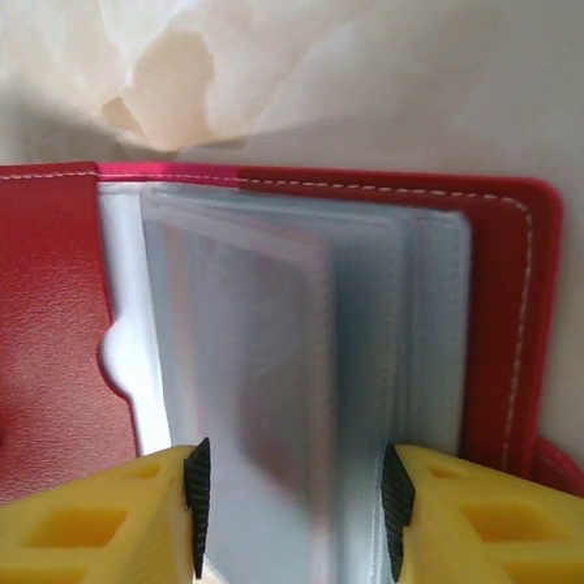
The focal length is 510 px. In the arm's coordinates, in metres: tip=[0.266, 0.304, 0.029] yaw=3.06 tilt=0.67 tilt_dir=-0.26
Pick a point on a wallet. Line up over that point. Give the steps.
Wallet: at (305, 317)
Where the gripper would land: (311, 456)
Gap right in the picture ≈ -0.002 m
Gap up in the picture ≈ 0.028 m
Picture right, in the arm's axes = (cos(yaw), sin(yaw)) = (cos(3.06), sin(3.06)) = (-0.997, 0.082)
Picture up, in the arm's axes = (-sin(yaw), cos(yaw)) = (-0.082, -0.997)
Move = gap right · picture right + gap up · picture up = -0.002 · (-0.997, 0.082) + 0.028 · (-0.082, -0.997) = (0.000, -0.028) m
New position = tip + move = (0.266, 0.304) + (0.000, -0.028) = (0.266, 0.276) m
Distance to move = √(0.000² + (-0.028)²) = 0.028 m
Lined up before the move (within 0.02 m)? 0.028 ≥ 0.02, so no
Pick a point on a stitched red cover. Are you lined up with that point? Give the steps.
Stitched red cover: at (0, 244)
Where the gripper would land: (311, 456)
Gap right in the picture ≈ -0.089 m
Gap up in the picture ≈ 0.029 m
Picture right, in the arm's axes = (cos(yaw), sin(yaw)) = (cos(3.06), sin(3.06)) = (-0.997, 0.082)
Picture up, in the arm's axes = (-sin(yaw), cos(yaw)) = (-0.082, -0.997)
Move = gap right · picture right + gap up · picture up = -0.089 · (-0.997, 0.082) + 0.029 · (-0.082, -0.997) = (0.086, -0.036) m
New position = tip + move = (0.266, 0.304) + (0.086, -0.036) = (0.352, 0.268) m
Distance to move = √(0.086² + (-0.036)²) = 0.093 m
Lined up (within 0.02 m)? 0.093 ≥ 0.02, so no
